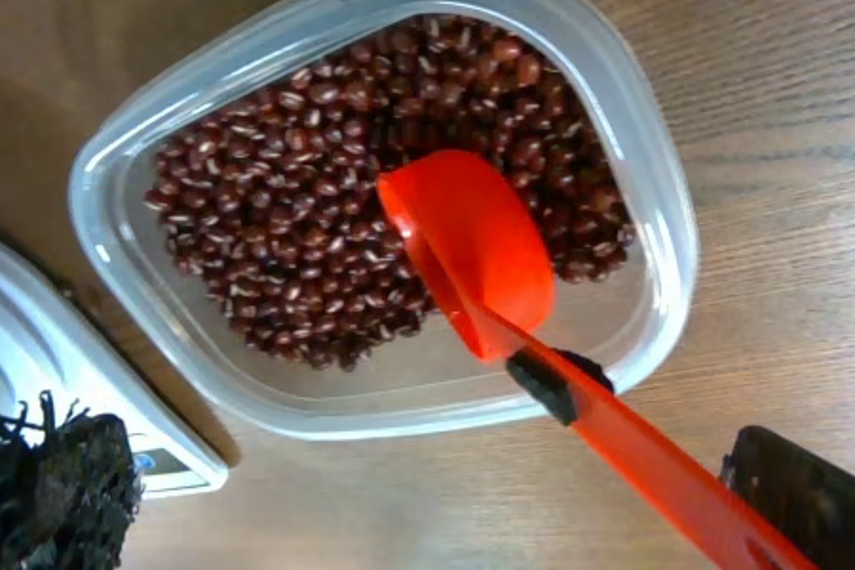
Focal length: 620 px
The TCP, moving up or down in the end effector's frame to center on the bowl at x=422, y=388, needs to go 5 centimetres down.
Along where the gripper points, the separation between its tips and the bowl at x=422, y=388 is 8 centimetres.
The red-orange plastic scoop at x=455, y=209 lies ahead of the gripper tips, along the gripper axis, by 7 centimetres.
